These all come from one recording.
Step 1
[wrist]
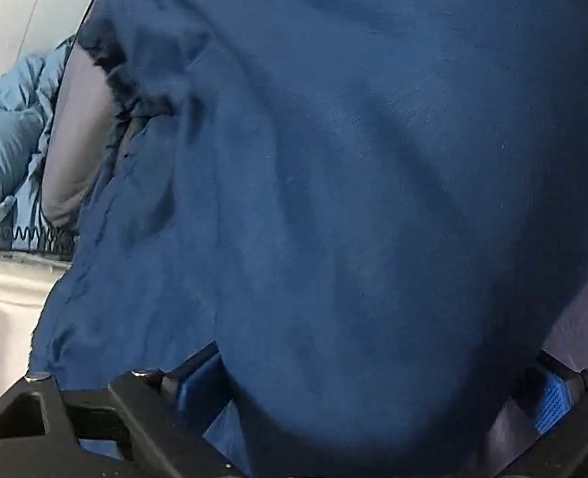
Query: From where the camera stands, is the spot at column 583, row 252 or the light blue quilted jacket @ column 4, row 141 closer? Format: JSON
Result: {"value": "spot at column 583, row 252"}
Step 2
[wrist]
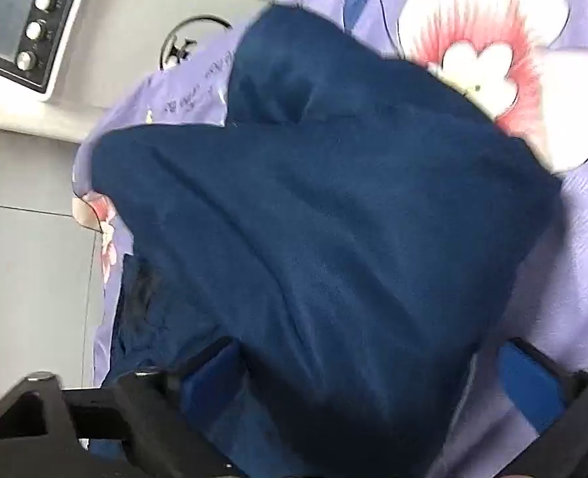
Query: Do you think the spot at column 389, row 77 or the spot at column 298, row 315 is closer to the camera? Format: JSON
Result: {"value": "spot at column 298, row 315"}
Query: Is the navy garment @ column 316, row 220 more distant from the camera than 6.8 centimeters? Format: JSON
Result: {"value": true}
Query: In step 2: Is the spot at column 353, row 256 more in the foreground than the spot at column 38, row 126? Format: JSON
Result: {"value": true}
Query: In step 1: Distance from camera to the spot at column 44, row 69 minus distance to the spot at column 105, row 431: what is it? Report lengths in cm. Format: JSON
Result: {"value_cm": 128.1}
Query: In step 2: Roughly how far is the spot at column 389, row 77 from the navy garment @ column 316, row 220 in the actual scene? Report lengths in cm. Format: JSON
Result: {"value_cm": 7.0}
